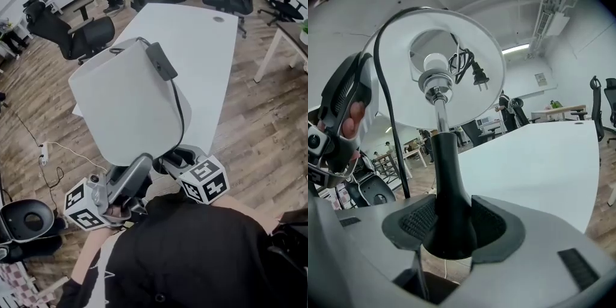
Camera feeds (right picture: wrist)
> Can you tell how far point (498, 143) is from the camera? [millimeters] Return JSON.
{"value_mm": 560}
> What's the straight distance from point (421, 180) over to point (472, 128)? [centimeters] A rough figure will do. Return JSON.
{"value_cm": 186}
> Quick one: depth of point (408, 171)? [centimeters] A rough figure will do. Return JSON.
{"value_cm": 258}
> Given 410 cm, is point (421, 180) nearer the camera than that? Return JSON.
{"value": true}
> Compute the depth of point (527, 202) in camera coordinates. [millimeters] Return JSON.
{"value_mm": 148}
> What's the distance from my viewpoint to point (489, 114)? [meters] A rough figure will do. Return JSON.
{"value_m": 4.02}
